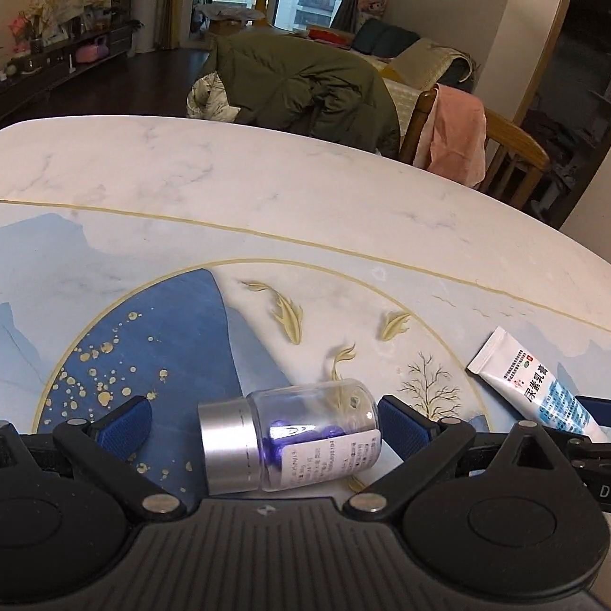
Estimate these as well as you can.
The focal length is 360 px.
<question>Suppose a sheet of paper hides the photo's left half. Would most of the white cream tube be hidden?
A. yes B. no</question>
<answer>B</answer>
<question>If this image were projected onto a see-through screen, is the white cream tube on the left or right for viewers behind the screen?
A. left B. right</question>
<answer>A</answer>
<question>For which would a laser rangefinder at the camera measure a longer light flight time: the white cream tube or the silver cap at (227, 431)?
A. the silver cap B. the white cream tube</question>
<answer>B</answer>
